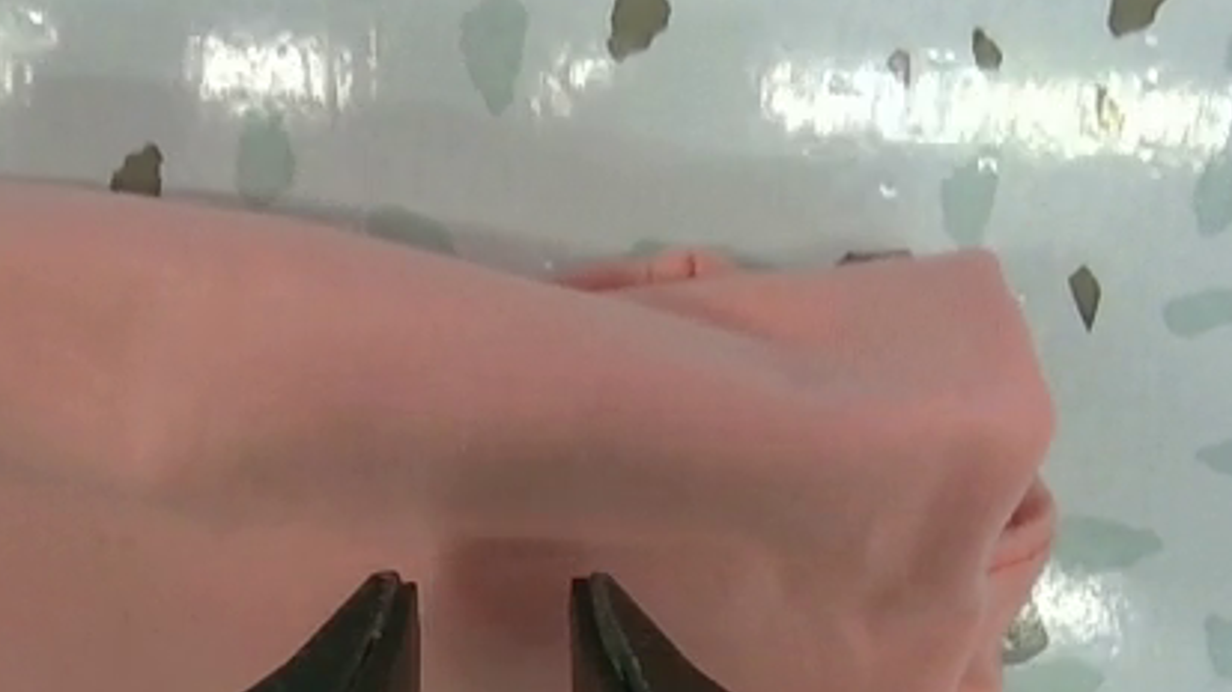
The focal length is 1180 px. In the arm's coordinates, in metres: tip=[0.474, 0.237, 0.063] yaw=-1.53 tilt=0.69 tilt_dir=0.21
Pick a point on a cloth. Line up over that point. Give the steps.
Cloth: pixel (16, 463)
Going straight down, the gripper lands at: (505, 569)
Error right in the picture ≈ -0.068 m
Error up in the picture ≈ 0.014 m
Picture right, in the arm's axes = (cos(yaw), sin(yaw)) = (cos(-1.53), sin(-1.53)) = (0.041, -0.999)
Picture up, in the arm's axes = (-sin(yaw), cos(yaw)) = (0.999, 0.041)
Move = error right × picture right + error up × picture up = -0.068 × (0.041, -0.999) + 0.014 × (0.999, 0.041) = (0.011, 0.069) m
New position = tip + move = (0.474, 0.237) + (0.011, 0.069) = (0.485, 0.306) m
Length of the move = √(0.011² + 0.069²) = 0.070 m
Lined up to begin with (within 0.02 m)? 0.070 ≥ 0.02, so no
